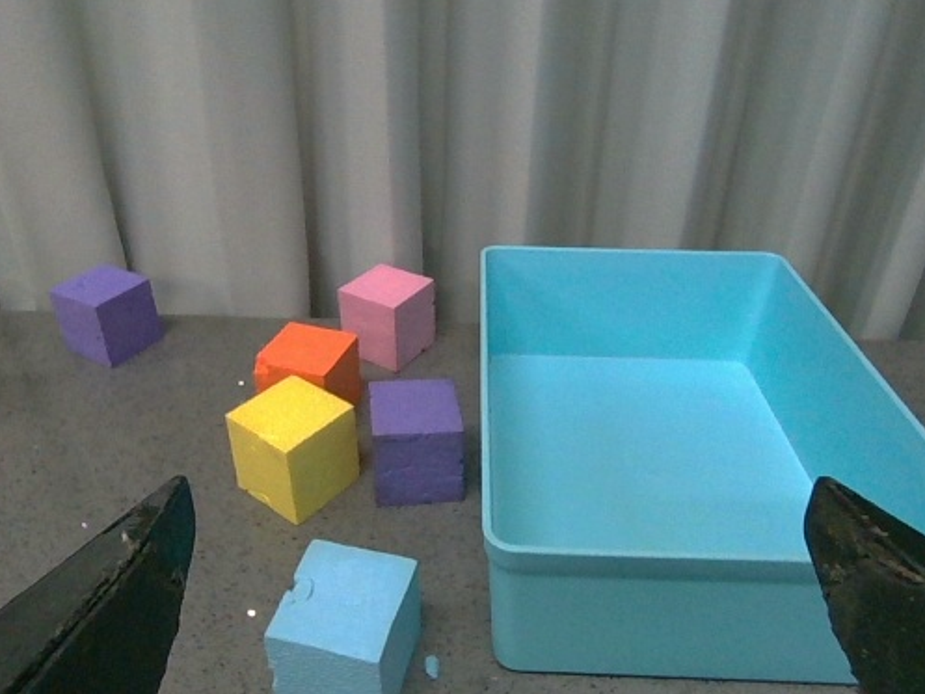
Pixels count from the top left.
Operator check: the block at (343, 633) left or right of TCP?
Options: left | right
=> left
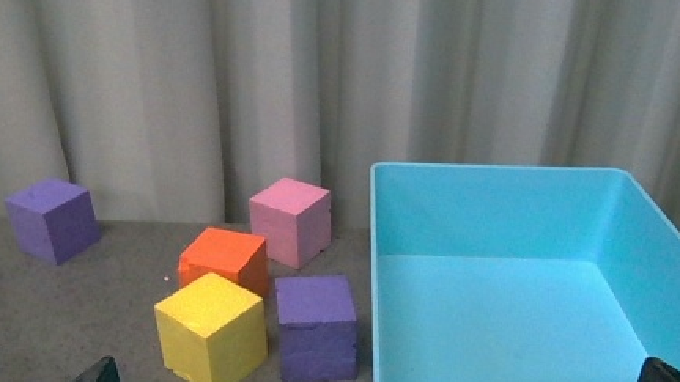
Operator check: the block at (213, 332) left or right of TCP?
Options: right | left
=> left
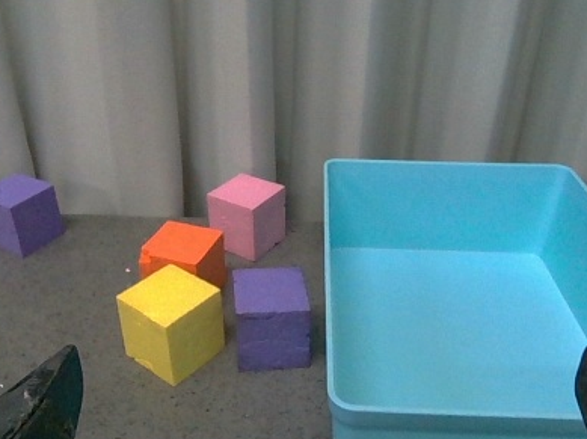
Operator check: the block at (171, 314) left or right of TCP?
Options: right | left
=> left
